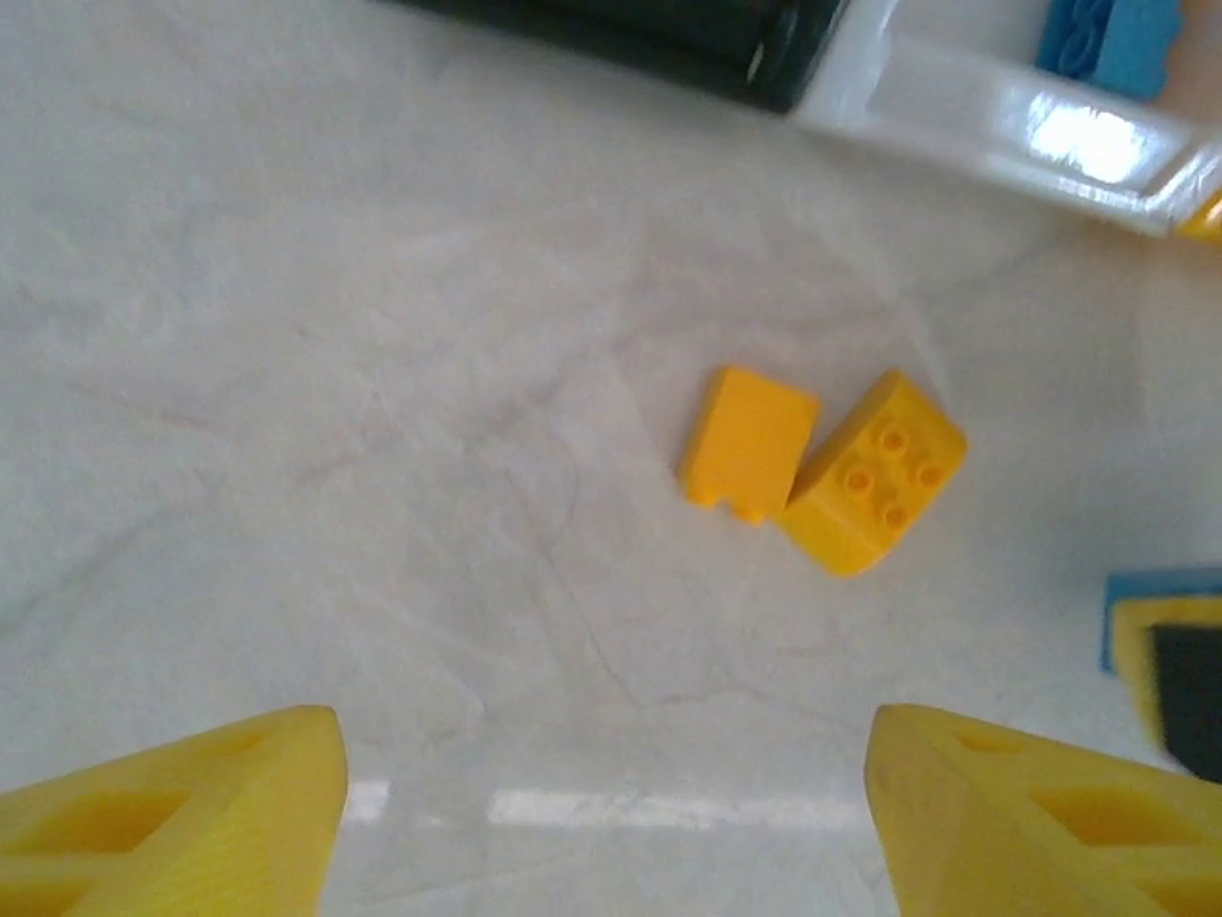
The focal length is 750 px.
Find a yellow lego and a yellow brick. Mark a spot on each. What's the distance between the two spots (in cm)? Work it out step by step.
Yellow lego: pixel (888, 459), depth ≈ 22.5 cm
Yellow brick: pixel (757, 421), depth ≈ 22.3 cm
Difference across the image ≈ 4.2 cm
Depth difference = 22.5 - 22.3 = 0.2 cm
Total distance = √(difference across the image² + depth difference²) = √(4.2² + 0.2²) = 4.2 cm
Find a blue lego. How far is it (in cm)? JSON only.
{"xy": [1110, 46], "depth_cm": 21.2}
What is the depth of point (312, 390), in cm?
22.2
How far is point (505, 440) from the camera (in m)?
0.229
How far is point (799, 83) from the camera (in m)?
0.196
